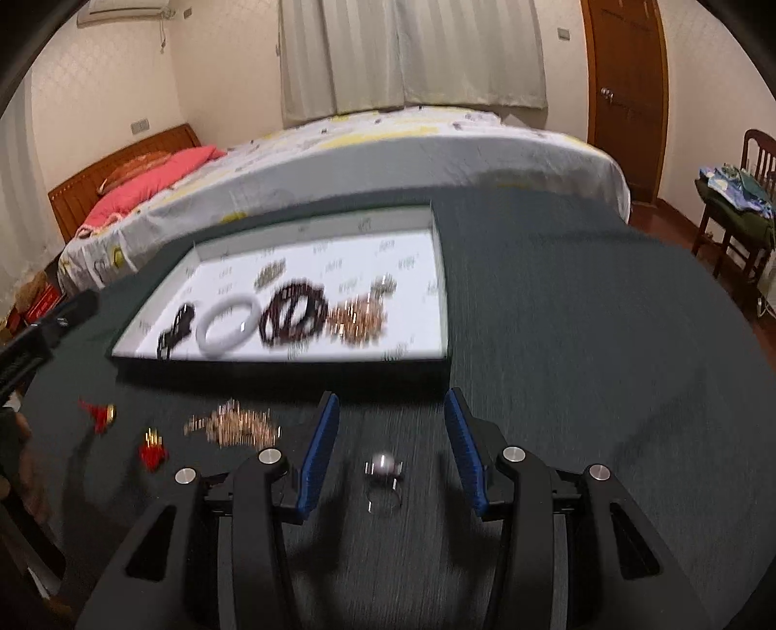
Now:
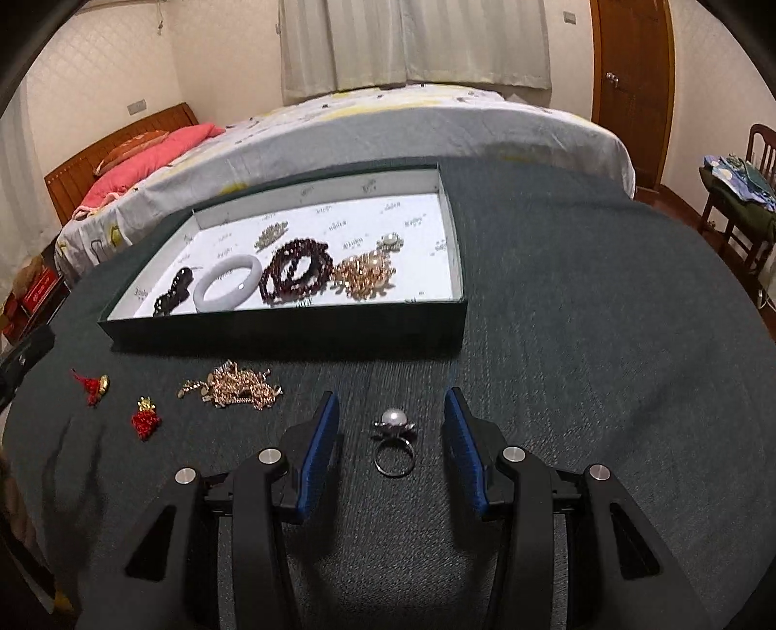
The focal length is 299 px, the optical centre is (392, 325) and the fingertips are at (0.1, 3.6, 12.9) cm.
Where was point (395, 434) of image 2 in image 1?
[384, 474]
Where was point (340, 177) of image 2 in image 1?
[336, 214]
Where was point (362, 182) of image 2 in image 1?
[357, 220]
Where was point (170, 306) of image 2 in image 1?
[173, 343]
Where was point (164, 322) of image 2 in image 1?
[168, 359]
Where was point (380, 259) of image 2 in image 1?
[373, 305]
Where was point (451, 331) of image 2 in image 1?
[438, 379]
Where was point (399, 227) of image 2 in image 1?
[393, 268]
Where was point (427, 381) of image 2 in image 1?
[415, 425]
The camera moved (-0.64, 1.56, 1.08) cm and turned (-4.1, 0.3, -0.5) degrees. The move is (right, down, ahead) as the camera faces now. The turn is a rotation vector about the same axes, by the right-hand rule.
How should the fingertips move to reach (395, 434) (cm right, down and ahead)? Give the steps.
Same point in image 1: (384, 474)
Lens distortion: too large to triangulate
Estimated depth ≈ 12.8 cm
Right of the camera ≈ 0.1 cm
Down from the camera ≈ 4.9 cm
From the fingertips = (right, down, depth) − fingertips = (0.1, 4.9, 12.8) − (0.1, 3.6, 12.9) = (0.0, 1.3, -0.1) cm
If I closed now, would that point be between the fingertips? maybe
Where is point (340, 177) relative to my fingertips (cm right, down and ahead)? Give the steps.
Same point in image 1: (336, 214)
Lens distortion: too large to triangulate
Estimated depth ≈ 29.5 cm
Right of the camera ≈ -5.7 cm
Down from the camera ≈ -16.2 cm
From the fingertips = (right, down, depth) − fingertips = (-5.7, -16.2, 29.5) − (0.1, 3.6, 12.9) = (-5.8, -19.8, 16.6) cm
If I closed now, would that point be between the fingertips? no
